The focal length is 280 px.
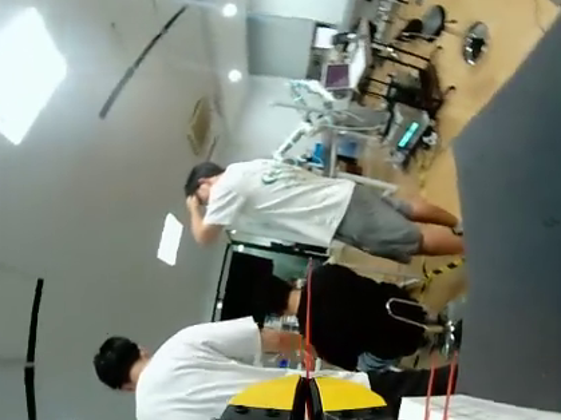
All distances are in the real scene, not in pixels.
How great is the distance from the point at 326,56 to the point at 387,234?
16.572ft

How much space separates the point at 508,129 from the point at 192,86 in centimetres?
364.6

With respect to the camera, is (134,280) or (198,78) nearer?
(134,280)

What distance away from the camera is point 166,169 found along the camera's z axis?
10.460 feet

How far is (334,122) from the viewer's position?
2.581 meters

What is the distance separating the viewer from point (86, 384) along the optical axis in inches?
68.18

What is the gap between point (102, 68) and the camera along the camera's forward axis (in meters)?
1.642

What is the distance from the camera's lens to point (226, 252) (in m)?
5.715

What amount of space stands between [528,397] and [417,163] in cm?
250.1

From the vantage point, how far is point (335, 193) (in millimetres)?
1247

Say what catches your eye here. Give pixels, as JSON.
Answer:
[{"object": "red tape", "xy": [308, 316]}]

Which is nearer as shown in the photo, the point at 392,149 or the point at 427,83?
the point at 427,83

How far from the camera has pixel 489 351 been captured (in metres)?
0.268

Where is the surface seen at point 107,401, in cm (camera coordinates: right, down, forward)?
(-188.6, 185.6, 200.9)

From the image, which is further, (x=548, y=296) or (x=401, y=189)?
(x=401, y=189)

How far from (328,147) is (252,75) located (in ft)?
11.724

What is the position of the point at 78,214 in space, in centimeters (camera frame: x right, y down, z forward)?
(-154.5, -3.5, 175.3)

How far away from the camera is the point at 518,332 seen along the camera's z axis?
226 millimetres
